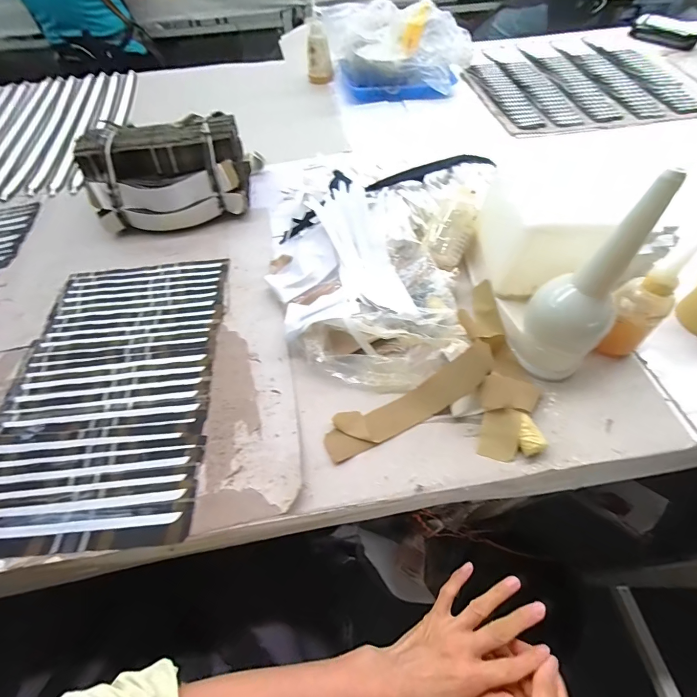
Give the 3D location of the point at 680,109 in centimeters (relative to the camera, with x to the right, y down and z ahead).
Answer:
(79.2, -57.1, 86.4)

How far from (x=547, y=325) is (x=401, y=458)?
23.1 cm

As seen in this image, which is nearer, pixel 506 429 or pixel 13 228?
pixel 506 429

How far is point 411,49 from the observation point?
90.3 centimetres

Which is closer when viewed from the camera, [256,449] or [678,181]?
[678,181]

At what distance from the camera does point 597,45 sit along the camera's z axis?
1.08 metres

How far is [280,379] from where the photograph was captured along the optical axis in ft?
1.57

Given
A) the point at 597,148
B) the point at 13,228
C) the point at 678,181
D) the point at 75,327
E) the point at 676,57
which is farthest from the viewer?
the point at 676,57

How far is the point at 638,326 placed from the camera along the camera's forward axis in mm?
434

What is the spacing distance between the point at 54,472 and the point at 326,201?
1.671 feet

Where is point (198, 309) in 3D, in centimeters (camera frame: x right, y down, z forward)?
(-22.8, -5.9, 54.9)

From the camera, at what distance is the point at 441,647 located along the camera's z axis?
1.145 feet

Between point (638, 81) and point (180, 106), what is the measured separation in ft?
4.05

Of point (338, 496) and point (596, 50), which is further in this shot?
point (596, 50)

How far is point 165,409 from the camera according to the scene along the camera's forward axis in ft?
1.48

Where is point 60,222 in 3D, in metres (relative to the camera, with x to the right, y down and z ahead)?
(-0.546, -0.239, 0.686)

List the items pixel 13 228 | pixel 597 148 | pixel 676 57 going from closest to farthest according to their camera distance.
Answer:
1. pixel 13 228
2. pixel 597 148
3. pixel 676 57

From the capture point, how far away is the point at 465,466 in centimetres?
40.1

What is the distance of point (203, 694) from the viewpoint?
0.30m

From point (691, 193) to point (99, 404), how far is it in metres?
1.08

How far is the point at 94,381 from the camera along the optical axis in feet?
1.55

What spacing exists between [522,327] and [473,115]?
65.2 centimetres

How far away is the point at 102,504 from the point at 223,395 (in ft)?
0.55
